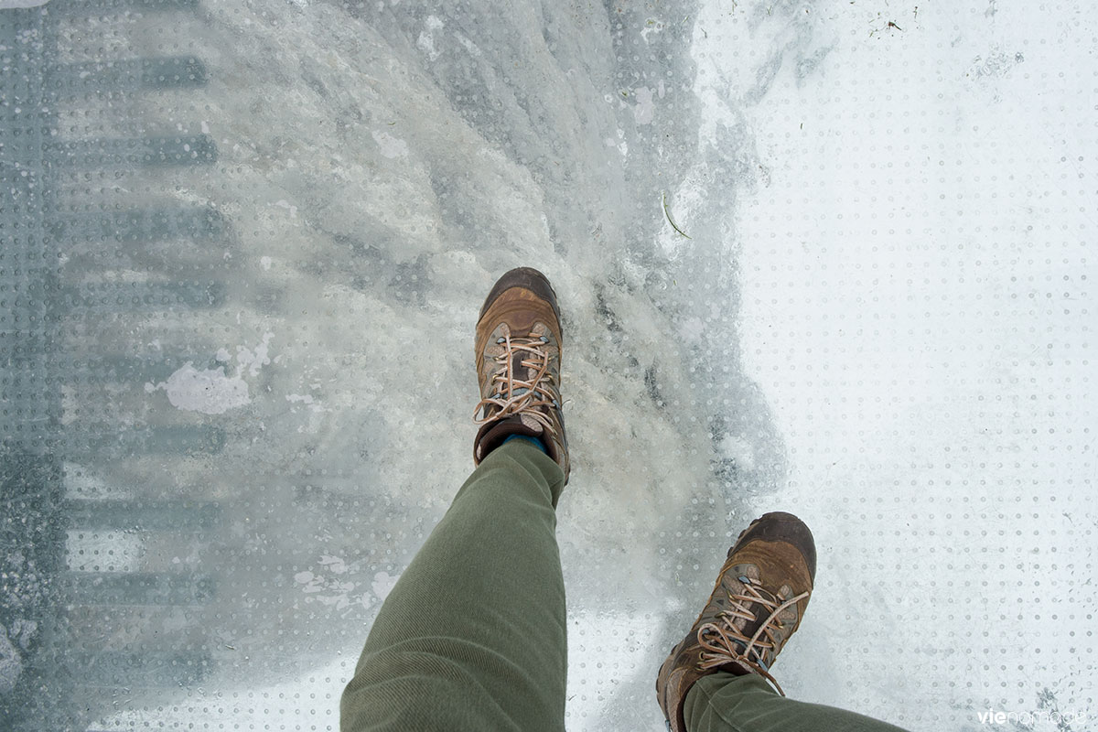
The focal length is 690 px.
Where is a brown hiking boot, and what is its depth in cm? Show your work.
Pixel: (520, 366)
Endpoints: (520, 267), (565, 482)
Apparent span = √((565 - 520)² + (482 - 267)²) = 220 px
True span ≈ 27.0 cm
Depth = focal length · true span / apparent span = 690 · 27.0 / 220 = 84.7 cm
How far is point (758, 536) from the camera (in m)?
0.85
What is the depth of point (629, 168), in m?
0.89
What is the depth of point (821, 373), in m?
0.87
